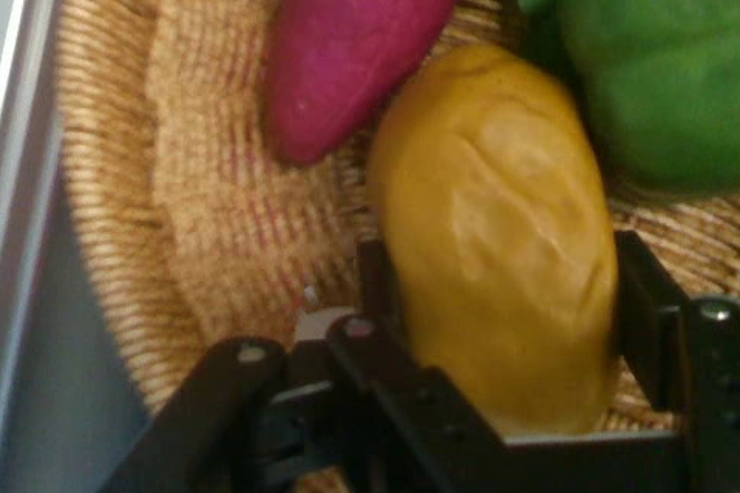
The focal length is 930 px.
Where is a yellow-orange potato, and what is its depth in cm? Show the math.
Position in the image: (499, 226)
Edges: (396, 273), (610, 215)
Apparent size = sqrt((610 - 396)^2 + (273 - 215)^2) = 222 px
Physical size: about 4.1 cm
Distance = focal length * physical size / apparent size = 930 * 4.1 / 222 = 17.2 cm
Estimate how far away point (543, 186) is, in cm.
17.0
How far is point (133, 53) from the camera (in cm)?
21.3
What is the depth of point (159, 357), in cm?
19.4
